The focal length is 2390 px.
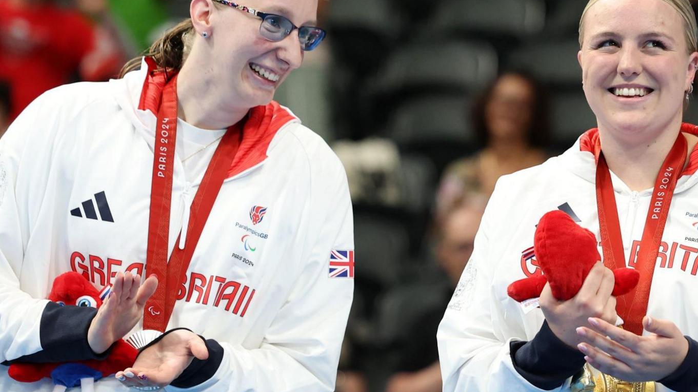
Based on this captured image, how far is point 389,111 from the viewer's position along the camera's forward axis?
17.2m

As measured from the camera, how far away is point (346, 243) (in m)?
6.38

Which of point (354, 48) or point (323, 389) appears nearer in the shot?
point (323, 389)

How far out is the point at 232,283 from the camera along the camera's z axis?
604cm

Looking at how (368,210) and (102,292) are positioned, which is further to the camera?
(368,210)

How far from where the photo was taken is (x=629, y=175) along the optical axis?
6.17 m

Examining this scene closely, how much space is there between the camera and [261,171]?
6.31 m

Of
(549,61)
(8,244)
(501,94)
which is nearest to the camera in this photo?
(8,244)

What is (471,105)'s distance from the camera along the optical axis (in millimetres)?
15150

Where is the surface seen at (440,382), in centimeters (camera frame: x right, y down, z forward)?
(39, 80, 1029)

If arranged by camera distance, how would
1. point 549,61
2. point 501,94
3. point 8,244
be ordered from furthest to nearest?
point 549,61, point 501,94, point 8,244

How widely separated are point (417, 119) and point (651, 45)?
10.3 meters

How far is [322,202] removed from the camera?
6.35m

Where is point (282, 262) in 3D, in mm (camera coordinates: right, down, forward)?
(-173, 171, 6186)

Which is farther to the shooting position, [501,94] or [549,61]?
[549,61]

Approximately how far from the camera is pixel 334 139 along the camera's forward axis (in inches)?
605

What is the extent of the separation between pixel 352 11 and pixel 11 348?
11.9m

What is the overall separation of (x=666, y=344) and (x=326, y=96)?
10.2 metres

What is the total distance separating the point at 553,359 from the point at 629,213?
674mm

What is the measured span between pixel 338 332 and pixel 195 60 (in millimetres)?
857

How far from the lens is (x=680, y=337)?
5308 millimetres

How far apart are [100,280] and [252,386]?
0.51m

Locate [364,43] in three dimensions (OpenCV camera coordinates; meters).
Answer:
(0.12, -1.13, 17.66)
